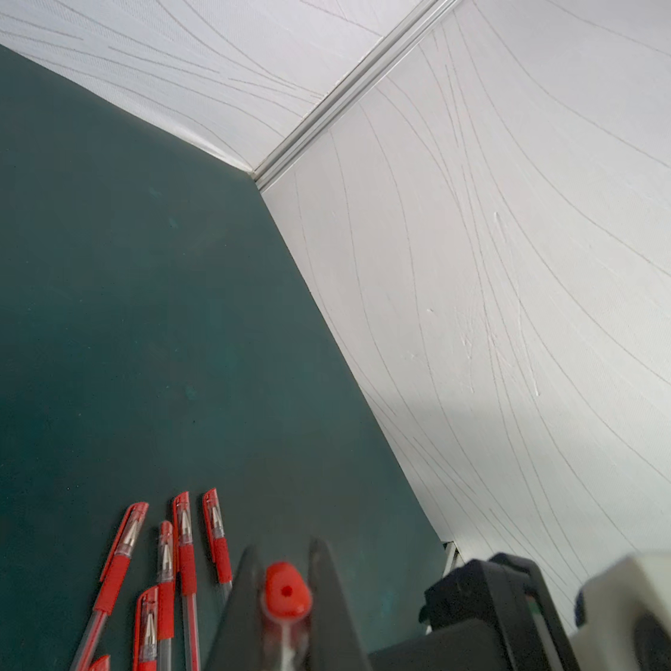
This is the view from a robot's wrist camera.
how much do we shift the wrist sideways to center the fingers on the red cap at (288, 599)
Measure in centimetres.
Right 0.2 cm
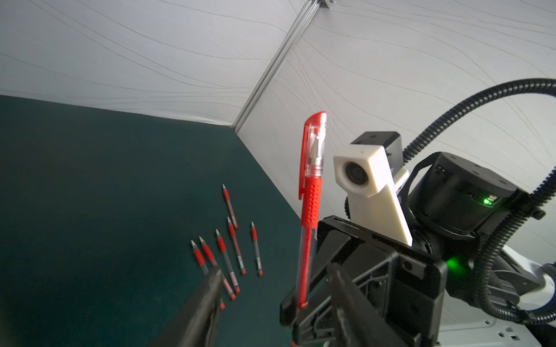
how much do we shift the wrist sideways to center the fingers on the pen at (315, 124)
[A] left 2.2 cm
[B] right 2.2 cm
B
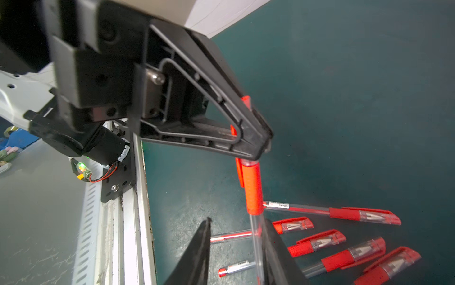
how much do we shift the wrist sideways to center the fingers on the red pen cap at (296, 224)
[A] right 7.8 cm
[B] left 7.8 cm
A
